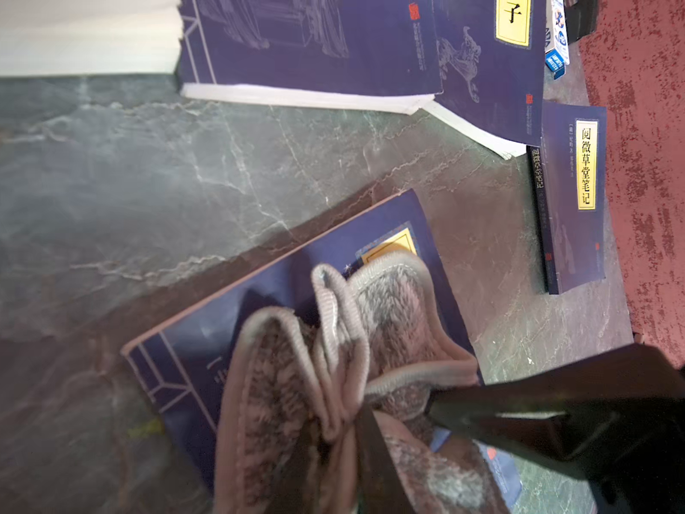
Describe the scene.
A black gripper holds a fuzzy grey cloth with pale edging over a dark blue book on a grey, marble-patterned surface. More dark blue books with Chinese titles on yellow labels lie along the top and right. A reddish patterned area is visible beyond the surface at the right.
What is the distance between the camera and the book at (207, 338), in millimeters? Roughly is fine.
92 mm
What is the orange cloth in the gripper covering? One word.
Book (the cloth is grey, not orange)
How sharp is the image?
The image is somewhat soft, though the larger printed characters are still readable.
